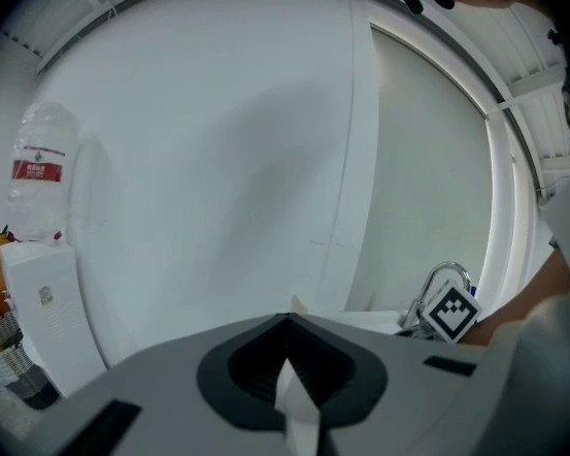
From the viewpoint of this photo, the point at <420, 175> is 58.3 cm away.
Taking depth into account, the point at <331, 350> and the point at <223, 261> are 36.9 cm apart.
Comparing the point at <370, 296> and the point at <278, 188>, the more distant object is the point at <370, 296>.
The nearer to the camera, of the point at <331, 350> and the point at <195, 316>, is the point at <331, 350>.
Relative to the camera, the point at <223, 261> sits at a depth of 37.8 cm.
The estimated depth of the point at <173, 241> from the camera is 36.4 cm.
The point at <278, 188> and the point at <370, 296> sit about 57.6 cm from each other.
